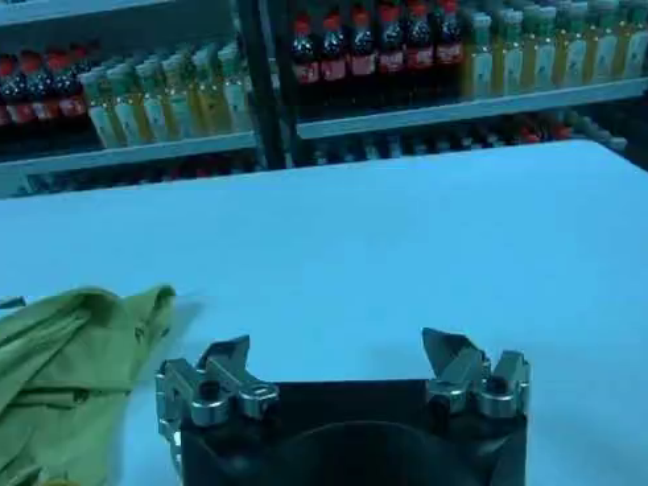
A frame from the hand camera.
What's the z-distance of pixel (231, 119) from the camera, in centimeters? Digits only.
110.7
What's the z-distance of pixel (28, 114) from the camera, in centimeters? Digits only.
112.1
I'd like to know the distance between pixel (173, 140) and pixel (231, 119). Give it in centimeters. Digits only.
16.5
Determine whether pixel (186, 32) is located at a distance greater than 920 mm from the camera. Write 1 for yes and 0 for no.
1
